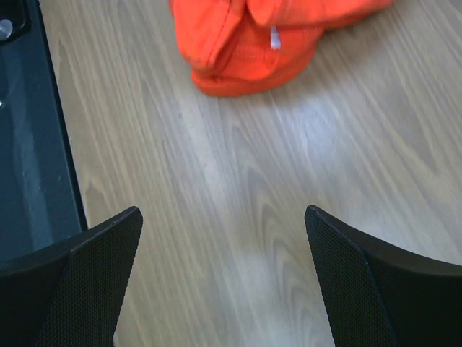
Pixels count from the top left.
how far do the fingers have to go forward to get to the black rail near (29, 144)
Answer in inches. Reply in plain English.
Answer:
The gripper's remaining advance to be level with the black rail near (29, 144) is 6.6 inches.
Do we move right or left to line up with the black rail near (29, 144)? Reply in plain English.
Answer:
With the gripper as reference, the black rail near (29, 144) sits to the left.
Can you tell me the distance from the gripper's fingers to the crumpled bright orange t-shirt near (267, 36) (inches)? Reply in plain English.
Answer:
The gap between the jaw tips and the crumpled bright orange t-shirt near (267, 36) is about 5.7 inches.
